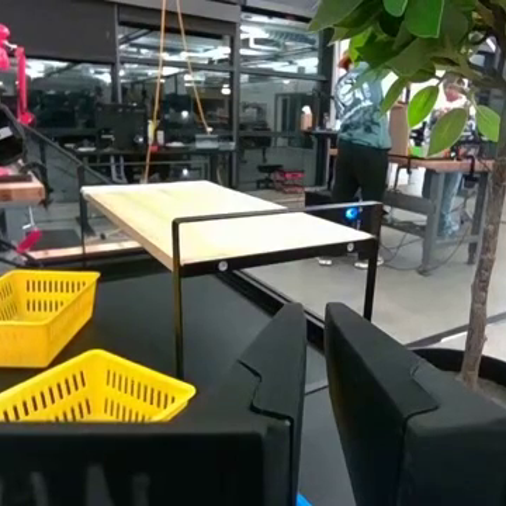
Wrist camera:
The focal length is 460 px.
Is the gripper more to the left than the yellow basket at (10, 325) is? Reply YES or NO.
NO
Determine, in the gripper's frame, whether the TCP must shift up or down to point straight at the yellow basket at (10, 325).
down
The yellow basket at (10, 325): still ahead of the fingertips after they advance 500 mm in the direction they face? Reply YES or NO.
NO
